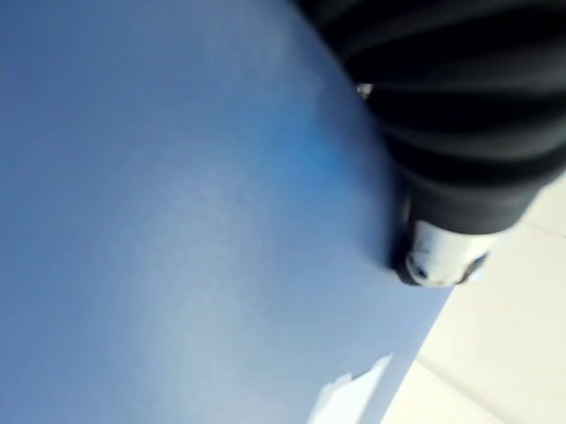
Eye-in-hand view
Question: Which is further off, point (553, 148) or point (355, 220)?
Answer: The farther one is point (355, 220).

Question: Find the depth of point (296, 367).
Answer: About 3.0in from the camera.

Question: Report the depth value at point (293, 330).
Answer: Around 2.8in.

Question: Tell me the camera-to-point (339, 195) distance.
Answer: Approximately 2.5in.

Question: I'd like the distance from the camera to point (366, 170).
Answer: I'd say 2.6in.

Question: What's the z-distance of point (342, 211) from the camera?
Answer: It's about 2.6in away.

